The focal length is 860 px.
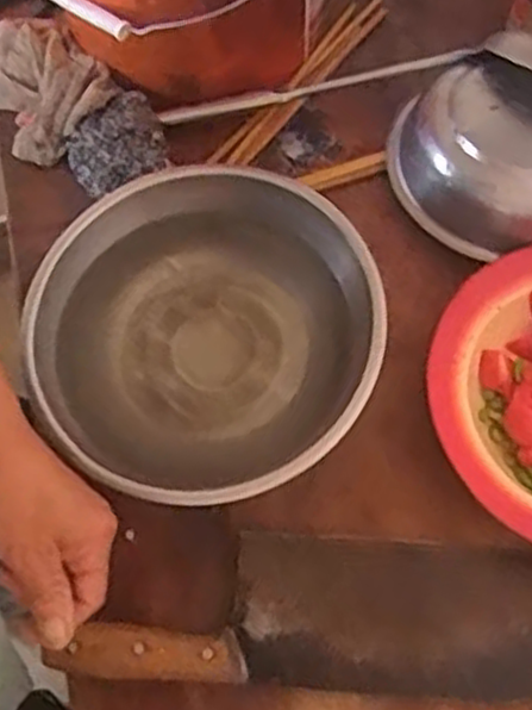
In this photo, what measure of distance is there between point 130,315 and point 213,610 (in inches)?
8.48

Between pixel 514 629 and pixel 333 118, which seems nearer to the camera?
pixel 514 629

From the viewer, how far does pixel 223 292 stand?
0.641 meters

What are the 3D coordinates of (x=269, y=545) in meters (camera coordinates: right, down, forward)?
(0.003, 0.123, 0.584)

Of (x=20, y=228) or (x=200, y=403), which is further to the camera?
(x=20, y=228)

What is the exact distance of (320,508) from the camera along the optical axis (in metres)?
0.595

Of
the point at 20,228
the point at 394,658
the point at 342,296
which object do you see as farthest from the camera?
the point at 20,228

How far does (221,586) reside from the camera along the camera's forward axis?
588 mm

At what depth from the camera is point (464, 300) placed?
1.982 ft

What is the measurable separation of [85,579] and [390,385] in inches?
9.73

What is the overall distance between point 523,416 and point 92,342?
31.2 cm

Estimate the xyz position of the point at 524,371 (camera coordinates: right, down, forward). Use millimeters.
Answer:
(184, 11, 606)

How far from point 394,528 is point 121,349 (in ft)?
0.763

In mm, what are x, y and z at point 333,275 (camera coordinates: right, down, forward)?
(49, -57, 616)

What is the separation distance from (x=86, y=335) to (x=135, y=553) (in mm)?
160

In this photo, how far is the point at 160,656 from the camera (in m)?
0.553

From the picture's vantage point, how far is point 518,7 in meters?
0.692

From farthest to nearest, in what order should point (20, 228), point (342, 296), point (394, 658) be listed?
point (20, 228) → point (342, 296) → point (394, 658)

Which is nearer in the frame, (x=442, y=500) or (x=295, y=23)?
(x=442, y=500)

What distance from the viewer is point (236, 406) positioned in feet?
2.015

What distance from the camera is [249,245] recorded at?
2.101 feet

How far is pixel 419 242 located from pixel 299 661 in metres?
0.303

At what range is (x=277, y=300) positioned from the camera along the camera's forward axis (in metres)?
0.632
